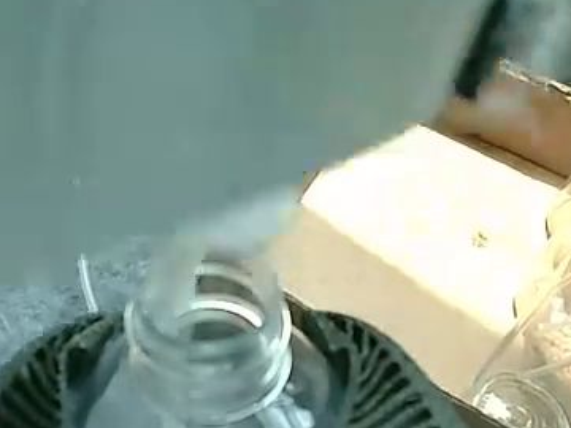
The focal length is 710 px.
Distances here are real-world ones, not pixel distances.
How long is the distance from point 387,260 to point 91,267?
116mm

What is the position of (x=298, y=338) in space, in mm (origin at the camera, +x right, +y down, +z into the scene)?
(2, 21, 121)

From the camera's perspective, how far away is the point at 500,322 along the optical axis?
0.911 feet

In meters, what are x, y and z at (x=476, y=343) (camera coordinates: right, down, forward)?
(0.070, 0.047, 0.271)

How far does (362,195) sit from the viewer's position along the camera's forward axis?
0.307 metres

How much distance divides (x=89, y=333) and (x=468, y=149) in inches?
9.95

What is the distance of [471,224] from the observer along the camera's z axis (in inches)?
12.03

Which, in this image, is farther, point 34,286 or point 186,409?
point 34,286

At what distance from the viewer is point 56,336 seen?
0.354 ft

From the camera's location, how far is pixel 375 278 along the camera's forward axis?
28.2 centimetres

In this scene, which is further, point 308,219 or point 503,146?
point 503,146

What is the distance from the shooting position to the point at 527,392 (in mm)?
261

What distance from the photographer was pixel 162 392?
0.112 metres

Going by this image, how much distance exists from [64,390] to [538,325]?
0.219 meters

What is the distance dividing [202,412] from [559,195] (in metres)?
0.251

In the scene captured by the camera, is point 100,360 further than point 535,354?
No

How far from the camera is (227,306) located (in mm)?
115
